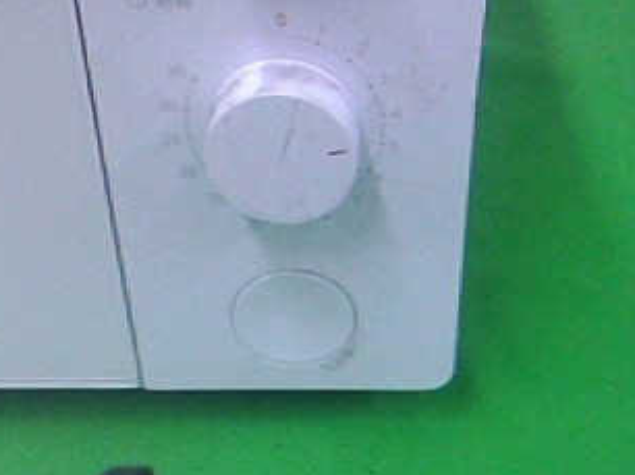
camera depth of the surface at (156, 426) - 325 millimetres.
the surface at (380, 90) distance to camera - 252 millimetres.
camera range to the surface at (374, 169) - 265 millimetres.
